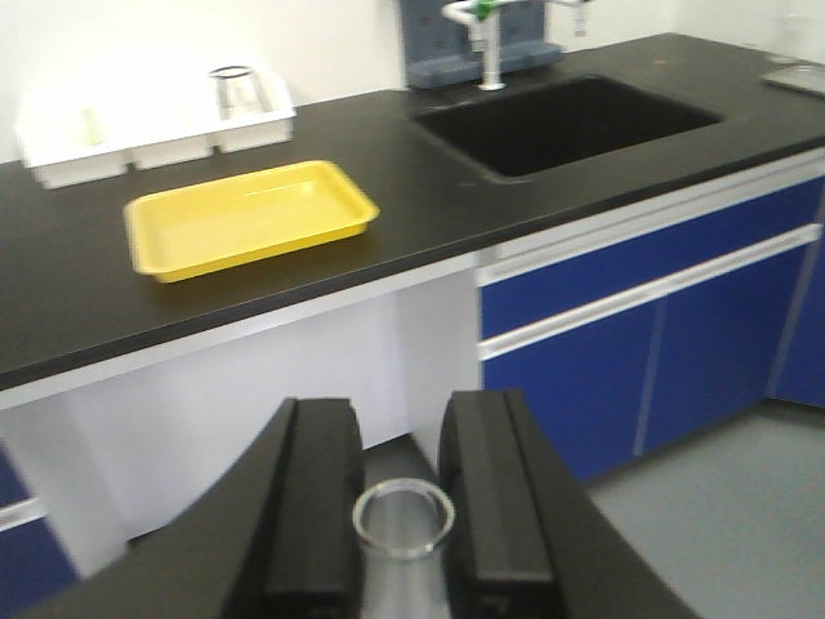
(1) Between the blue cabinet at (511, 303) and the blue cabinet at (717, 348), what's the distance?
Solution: 58.7 cm
